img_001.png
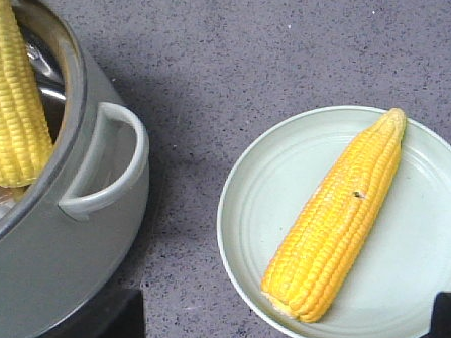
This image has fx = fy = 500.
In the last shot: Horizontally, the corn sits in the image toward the right.
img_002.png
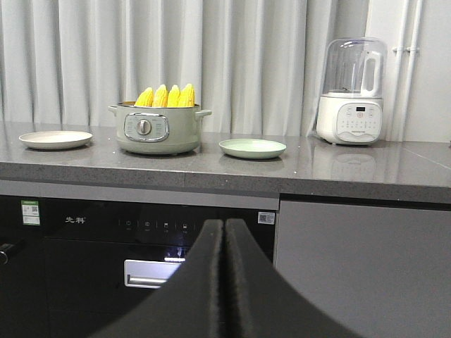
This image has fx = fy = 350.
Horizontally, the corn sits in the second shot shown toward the left.
